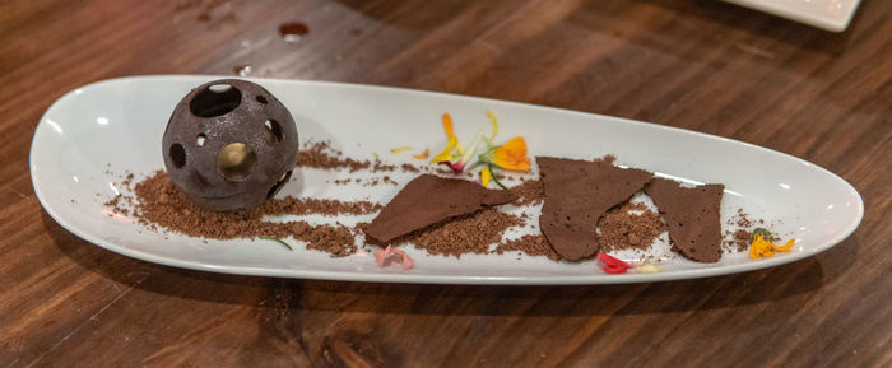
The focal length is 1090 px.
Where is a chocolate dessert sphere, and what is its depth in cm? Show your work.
Position in the image: (230, 145)
Edge pixels: (163, 153), (296, 136)
Size in the image = √((296 − 163)² + (153 − 136)²) = 134 px
Real size ≈ 5.8 cm
Depth = focal length × real size / size in the image = 1090 × 5.8 / 134 = 47.2 cm
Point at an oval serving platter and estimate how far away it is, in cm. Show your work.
Position in the image: (413, 120)
Edge pixels: (31, 158), (859, 196)
Size in the image = √((859 − 31)² + (196 − 158)²) = 829 px
Real size ≈ 39.3 cm
Depth = focal length × real size / size in the image = 1090 × 39.3 / 829 = 51.7 cm
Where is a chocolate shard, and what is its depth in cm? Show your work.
Position in the image: (431, 205)
Edge pixels: (366, 227), (511, 194)
Size in the image = √((511 − 366)² + (227 − 194)²) = 149 px
Real size ≈ 6.8 cm
Depth = focal length × real size / size in the image = 1090 × 6.8 / 149 = 49.7 cm
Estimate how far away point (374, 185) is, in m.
0.516
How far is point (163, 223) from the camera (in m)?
0.494
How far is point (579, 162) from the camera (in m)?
0.514
